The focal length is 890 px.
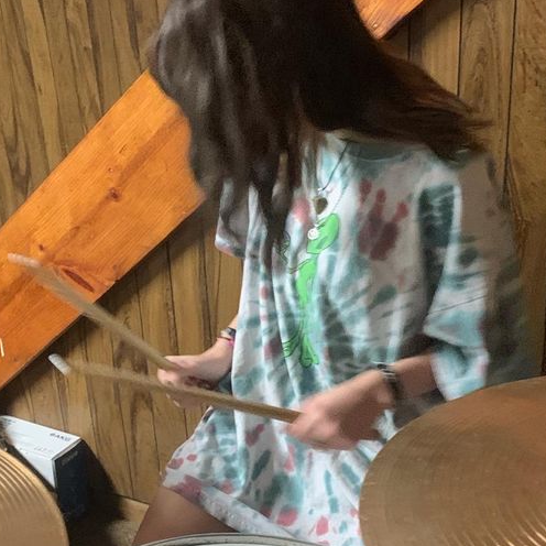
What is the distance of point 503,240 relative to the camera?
1.05 metres

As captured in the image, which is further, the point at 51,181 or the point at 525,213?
the point at 51,181

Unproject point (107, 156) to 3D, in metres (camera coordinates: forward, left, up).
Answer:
(1.54, 0.28, 0.20)

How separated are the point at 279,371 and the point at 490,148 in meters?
0.43

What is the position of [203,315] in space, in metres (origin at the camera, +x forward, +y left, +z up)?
(1.60, 0.13, -0.08)

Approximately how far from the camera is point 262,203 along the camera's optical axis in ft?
3.65

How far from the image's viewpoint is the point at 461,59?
1228 mm

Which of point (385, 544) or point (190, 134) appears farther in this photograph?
point (190, 134)

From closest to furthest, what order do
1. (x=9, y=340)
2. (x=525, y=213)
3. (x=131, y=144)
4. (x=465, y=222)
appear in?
1. (x=465, y=222)
2. (x=525, y=213)
3. (x=131, y=144)
4. (x=9, y=340)

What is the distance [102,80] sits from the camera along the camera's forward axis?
5.25 feet

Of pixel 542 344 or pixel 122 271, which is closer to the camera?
pixel 542 344

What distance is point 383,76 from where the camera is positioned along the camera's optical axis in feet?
3.50

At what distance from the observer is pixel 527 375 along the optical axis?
1093 millimetres

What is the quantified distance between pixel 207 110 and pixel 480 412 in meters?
0.46

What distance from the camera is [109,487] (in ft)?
6.20

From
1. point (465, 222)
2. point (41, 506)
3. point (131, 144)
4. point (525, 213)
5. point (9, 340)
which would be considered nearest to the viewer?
point (41, 506)

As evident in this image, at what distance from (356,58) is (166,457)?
39.7 inches

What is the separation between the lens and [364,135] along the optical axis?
1.07 metres

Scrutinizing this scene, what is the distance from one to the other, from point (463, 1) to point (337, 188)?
0.33m

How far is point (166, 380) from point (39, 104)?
28.8 inches

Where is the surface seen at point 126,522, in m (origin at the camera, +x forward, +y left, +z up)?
(1.88, 0.31, -0.53)

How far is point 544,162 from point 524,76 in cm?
12

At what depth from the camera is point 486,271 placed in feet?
3.37
